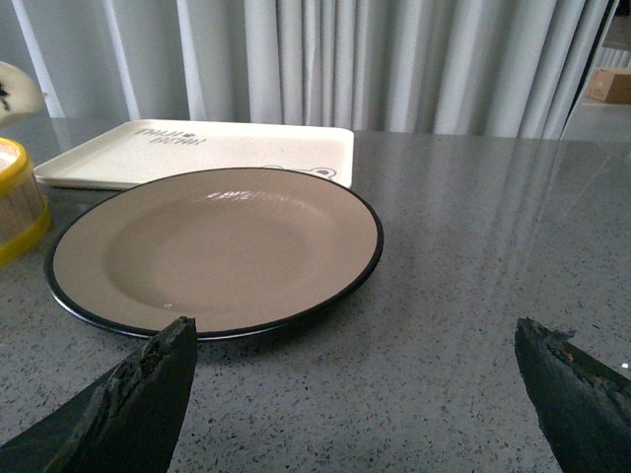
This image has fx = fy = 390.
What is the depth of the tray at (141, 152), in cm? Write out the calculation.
Physical size ≈ 40.0 cm
Opposite edges: (58, 156), (352, 152)
Size in pixels = √((352 − 58)² + (156 − 152)²) = 294 px
Depth = focal length × physical size ÷ size in pixels = 390 × 40.0 ÷ 294 = 53.1 cm
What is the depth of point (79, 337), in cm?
25.1
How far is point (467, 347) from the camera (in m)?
0.249
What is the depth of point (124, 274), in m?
0.261
